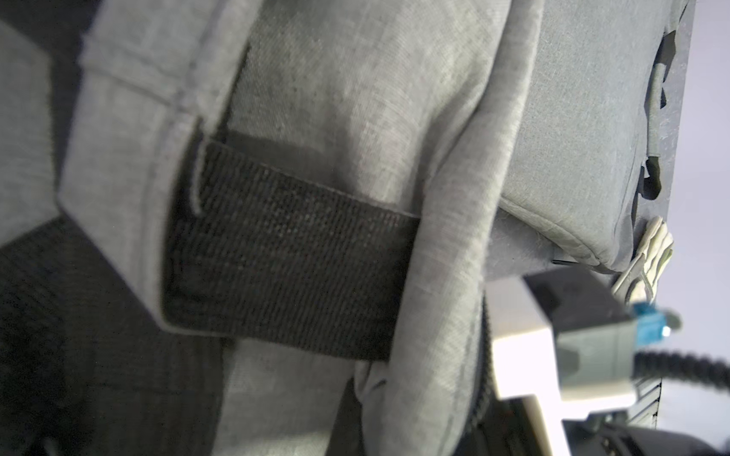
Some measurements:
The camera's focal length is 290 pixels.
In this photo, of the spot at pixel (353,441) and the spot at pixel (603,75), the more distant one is the spot at pixel (603,75).
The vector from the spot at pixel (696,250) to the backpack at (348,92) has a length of 29 in.
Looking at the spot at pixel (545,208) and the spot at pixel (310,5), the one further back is the spot at pixel (545,208).
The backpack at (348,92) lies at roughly 3 in from the camera.
